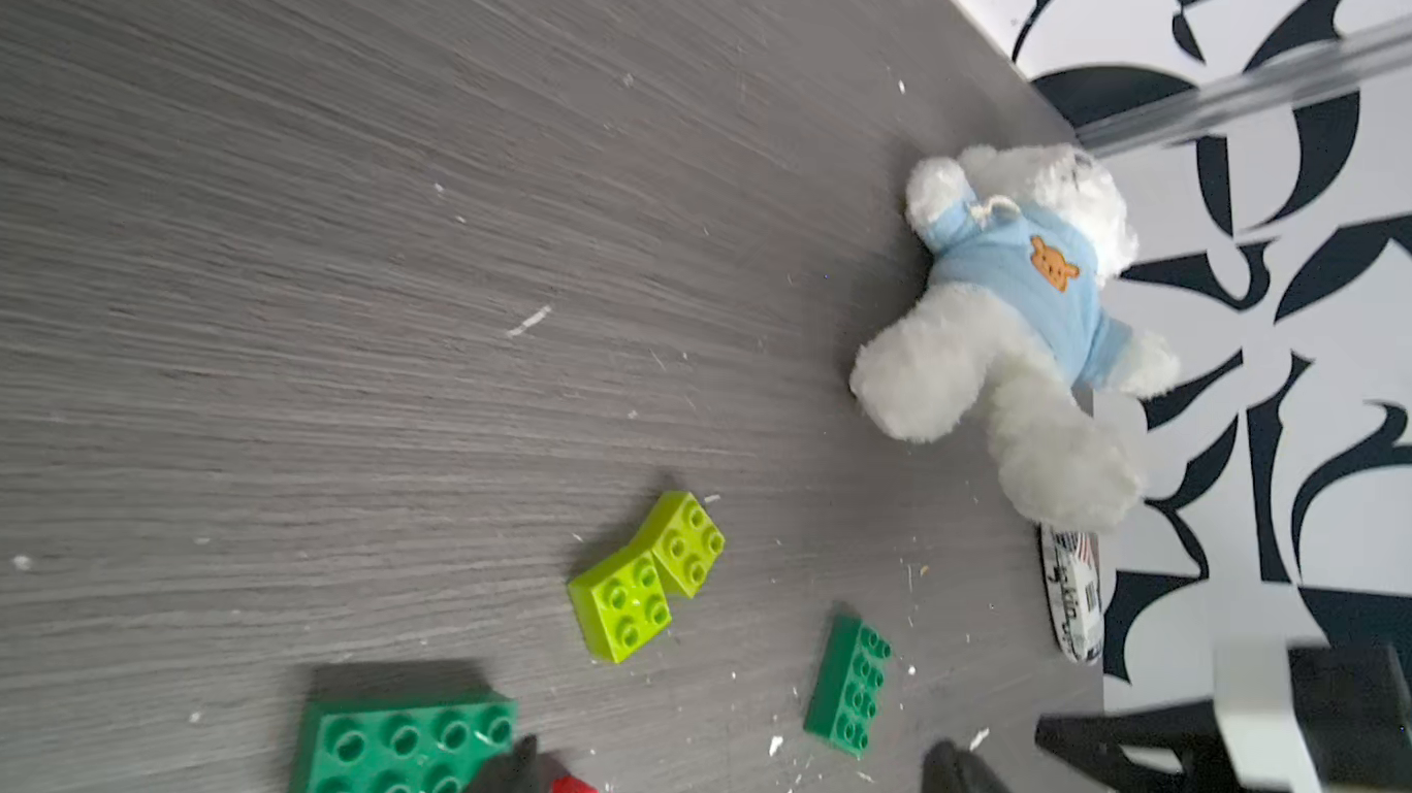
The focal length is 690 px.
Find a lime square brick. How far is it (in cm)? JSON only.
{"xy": [615, 592], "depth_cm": 27.5}
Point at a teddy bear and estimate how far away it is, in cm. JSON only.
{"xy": [1007, 334], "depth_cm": 44.6}
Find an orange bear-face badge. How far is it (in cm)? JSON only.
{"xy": [1049, 261], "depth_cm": 46.2}
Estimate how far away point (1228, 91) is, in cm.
72.6
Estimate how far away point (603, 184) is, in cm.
31.3
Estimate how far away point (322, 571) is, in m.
0.223
